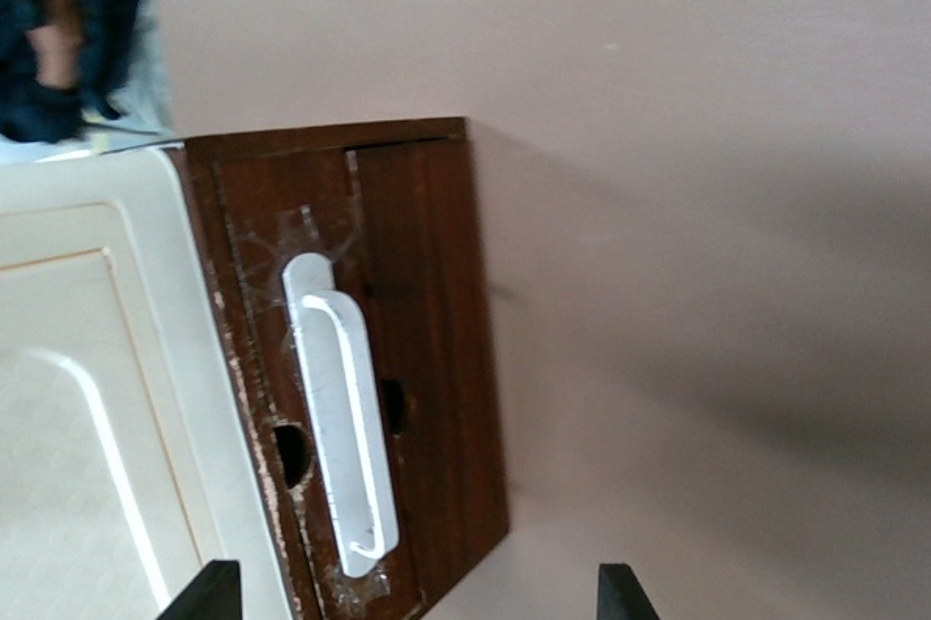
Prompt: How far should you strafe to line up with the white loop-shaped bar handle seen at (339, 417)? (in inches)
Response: 2 inches left.

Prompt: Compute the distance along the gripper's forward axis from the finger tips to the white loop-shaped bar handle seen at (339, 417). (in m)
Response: Approx. 0.19 metres.

